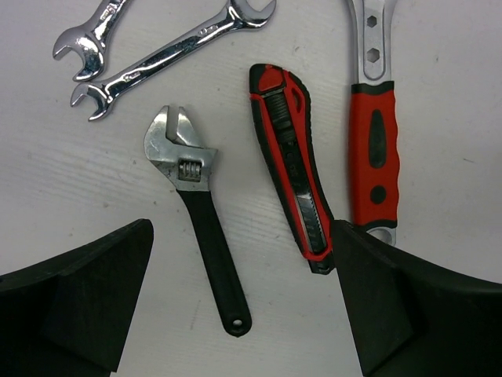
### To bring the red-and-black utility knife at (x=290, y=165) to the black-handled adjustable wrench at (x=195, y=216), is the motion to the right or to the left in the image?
left

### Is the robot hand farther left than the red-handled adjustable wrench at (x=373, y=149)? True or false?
true

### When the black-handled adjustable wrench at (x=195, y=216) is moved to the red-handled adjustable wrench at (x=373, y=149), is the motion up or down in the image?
up

